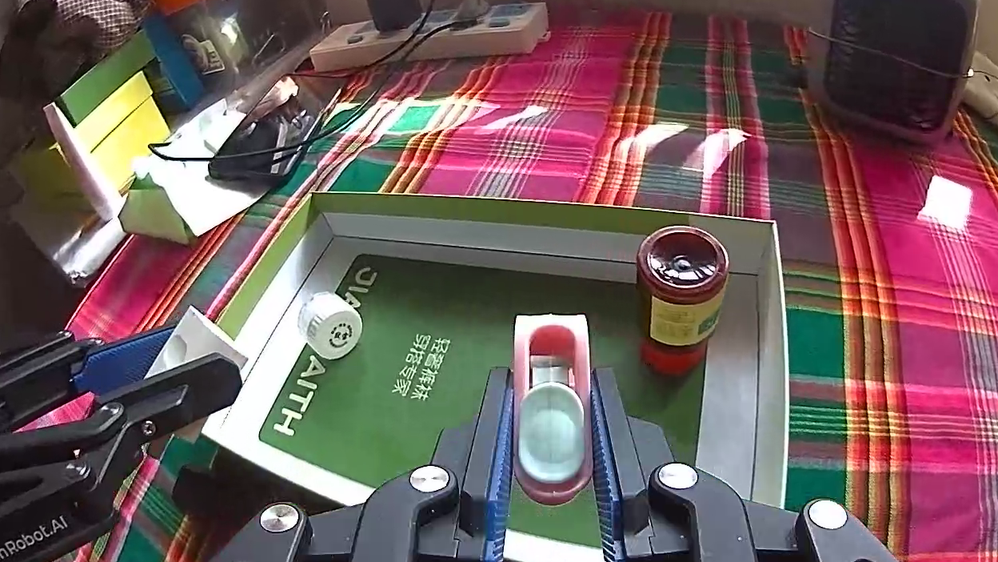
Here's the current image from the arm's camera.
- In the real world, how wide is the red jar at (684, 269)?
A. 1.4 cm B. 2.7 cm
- B
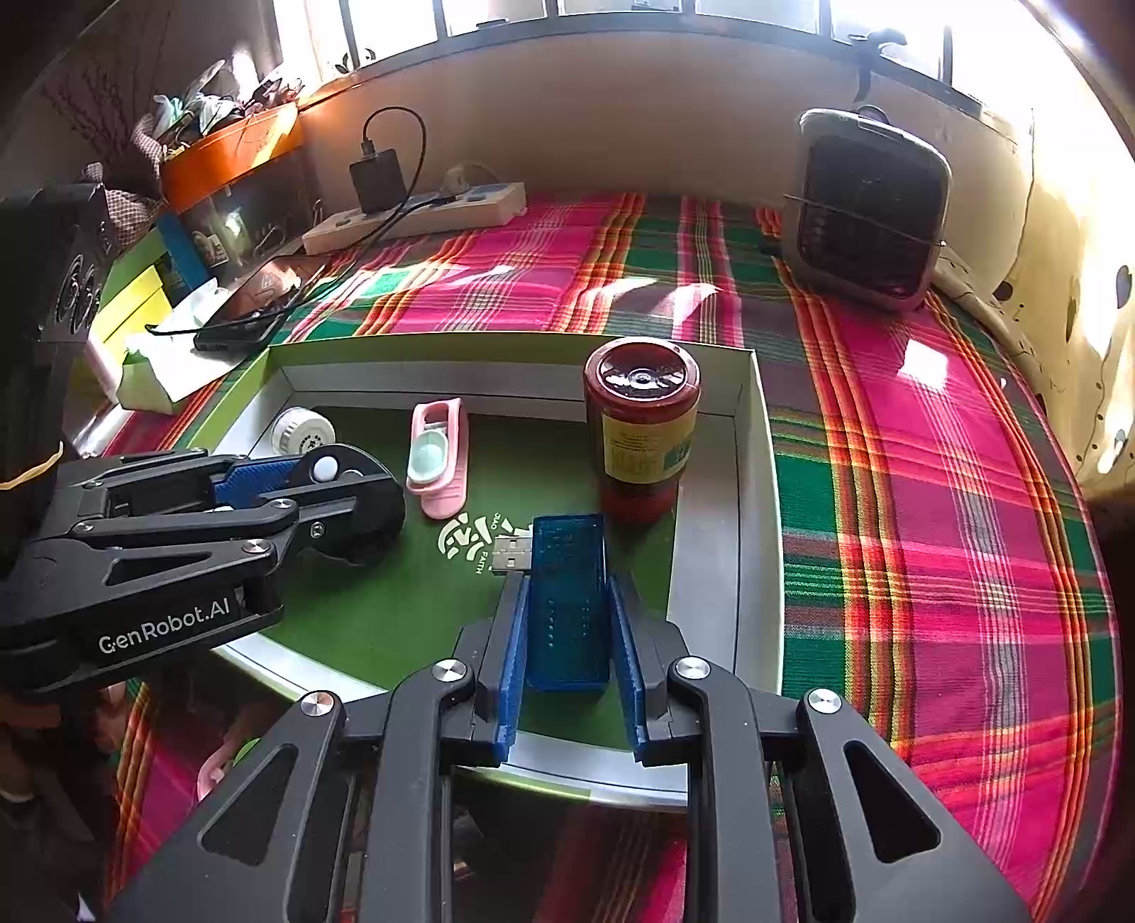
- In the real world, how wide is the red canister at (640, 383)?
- 2.8 cm
